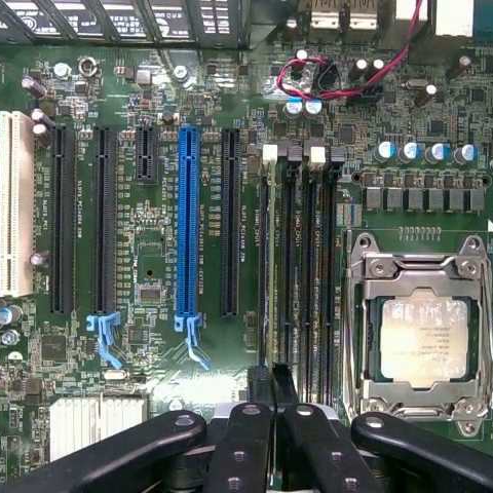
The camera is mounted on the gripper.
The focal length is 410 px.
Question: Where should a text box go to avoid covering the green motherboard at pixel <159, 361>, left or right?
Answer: right

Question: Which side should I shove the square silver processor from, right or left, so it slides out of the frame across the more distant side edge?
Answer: right

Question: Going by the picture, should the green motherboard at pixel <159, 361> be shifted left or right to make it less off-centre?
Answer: right

